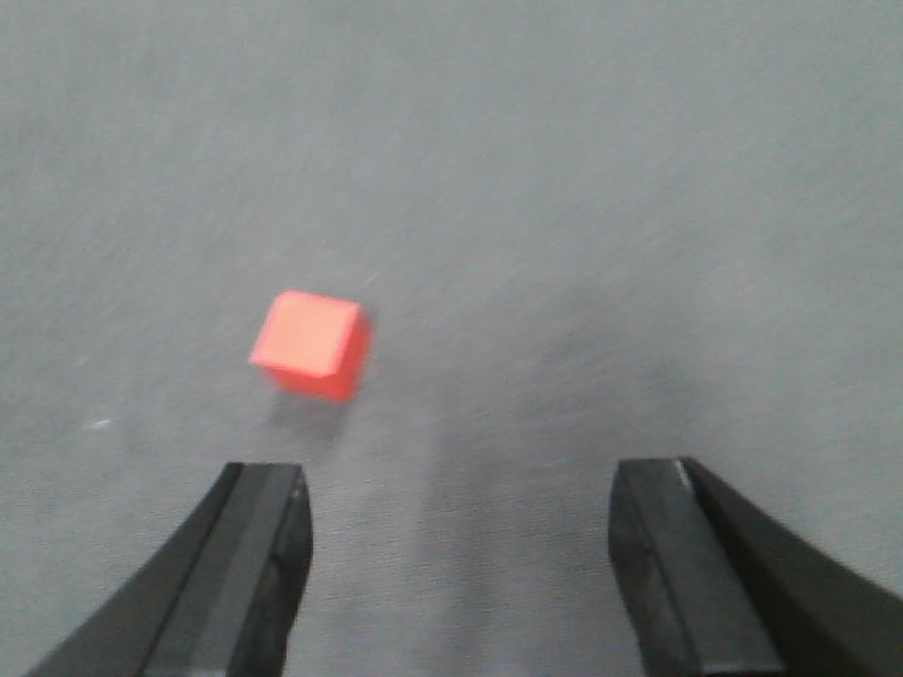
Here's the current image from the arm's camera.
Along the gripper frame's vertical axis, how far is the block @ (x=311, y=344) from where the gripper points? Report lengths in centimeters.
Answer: Move the gripper 5.1 centimeters down.
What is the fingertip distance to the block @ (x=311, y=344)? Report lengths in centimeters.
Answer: 19.5 centimeters away.
